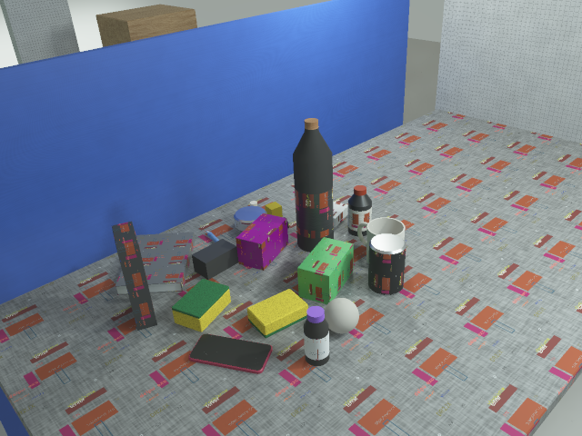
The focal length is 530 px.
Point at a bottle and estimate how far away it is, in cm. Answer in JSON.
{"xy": [313, 187], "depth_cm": 117.0}
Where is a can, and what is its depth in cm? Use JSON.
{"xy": [386, 263], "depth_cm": 106.1}
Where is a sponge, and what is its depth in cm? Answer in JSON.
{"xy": [201, 304], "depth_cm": 104.6}
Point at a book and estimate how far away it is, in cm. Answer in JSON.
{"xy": [164, 261], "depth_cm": 121.6}
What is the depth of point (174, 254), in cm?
123.7
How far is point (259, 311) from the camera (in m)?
1.033
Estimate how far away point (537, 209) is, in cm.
137.7
